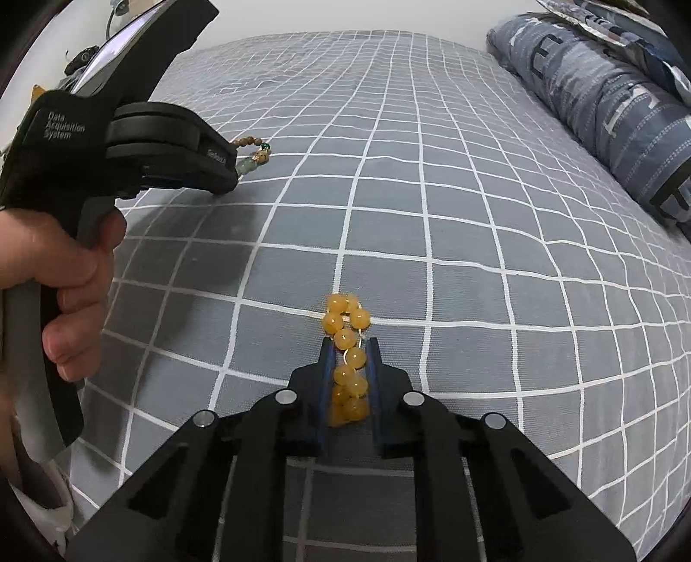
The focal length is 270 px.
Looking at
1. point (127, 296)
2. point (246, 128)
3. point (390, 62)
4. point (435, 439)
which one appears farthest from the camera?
point (390, 62)

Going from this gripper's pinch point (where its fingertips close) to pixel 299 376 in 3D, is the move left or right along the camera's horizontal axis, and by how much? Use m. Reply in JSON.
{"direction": "left", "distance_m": 0.021}

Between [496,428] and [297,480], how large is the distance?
7.9 cm

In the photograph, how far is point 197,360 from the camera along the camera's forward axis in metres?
0.110

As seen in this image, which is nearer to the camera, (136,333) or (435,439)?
(435,439)

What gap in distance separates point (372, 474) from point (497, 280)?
0.403 feet

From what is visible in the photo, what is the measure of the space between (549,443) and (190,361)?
0.616 feet

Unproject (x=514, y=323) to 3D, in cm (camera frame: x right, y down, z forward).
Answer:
(8.8, 2.3, 12.6)

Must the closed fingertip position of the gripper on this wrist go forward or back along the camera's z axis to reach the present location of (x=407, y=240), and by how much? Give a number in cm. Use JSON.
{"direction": "forward", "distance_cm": 2.5}

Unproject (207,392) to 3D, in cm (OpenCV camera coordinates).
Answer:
(-6.8, 5.2, 10.2)

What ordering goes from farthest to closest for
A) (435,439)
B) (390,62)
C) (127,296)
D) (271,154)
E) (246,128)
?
(390,62), (246,128), (271,154), (127,296), (435,439)

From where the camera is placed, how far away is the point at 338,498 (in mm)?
81

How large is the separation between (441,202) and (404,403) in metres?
0.145

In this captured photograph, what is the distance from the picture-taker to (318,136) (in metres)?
0.235

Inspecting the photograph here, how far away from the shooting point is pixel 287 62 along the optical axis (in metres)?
0.520

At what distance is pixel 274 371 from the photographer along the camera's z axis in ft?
0.364

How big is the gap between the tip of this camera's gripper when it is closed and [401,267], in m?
0.053

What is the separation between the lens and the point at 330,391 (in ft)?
0.289

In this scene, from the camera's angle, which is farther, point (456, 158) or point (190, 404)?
point (456, 158)

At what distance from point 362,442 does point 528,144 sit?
0.391 metres

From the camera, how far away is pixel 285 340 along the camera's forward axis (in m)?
0.119

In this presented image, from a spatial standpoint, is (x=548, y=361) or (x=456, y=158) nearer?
(x=548, y=361)

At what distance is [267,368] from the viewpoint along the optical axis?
0.365 ft

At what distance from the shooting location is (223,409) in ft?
0.326

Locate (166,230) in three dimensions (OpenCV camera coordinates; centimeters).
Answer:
(-13.5, -3.7, 15.5)

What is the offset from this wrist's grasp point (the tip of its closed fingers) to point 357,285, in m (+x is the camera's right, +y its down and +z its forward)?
(0.001, -0.034, 0.007)

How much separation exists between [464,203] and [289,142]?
17.1 cm
